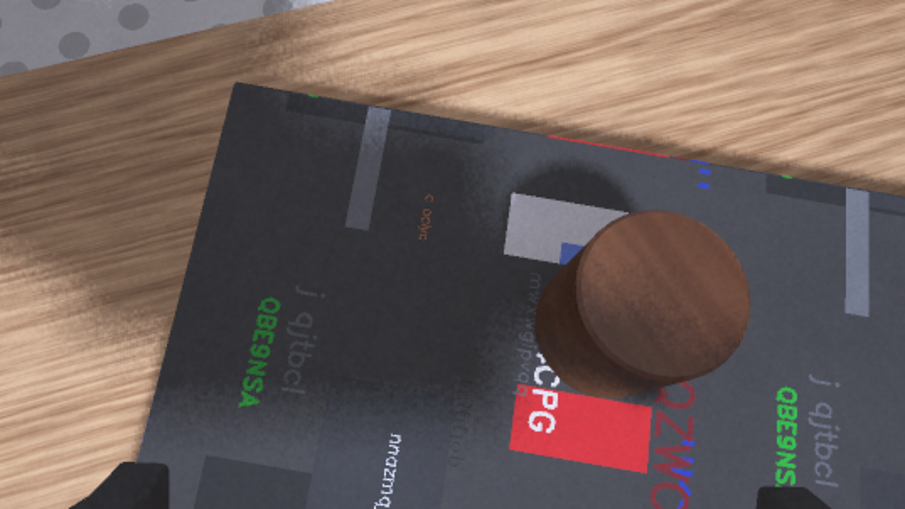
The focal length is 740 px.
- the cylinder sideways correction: right: 1.3 inches
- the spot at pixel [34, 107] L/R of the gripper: left
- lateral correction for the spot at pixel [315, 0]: left
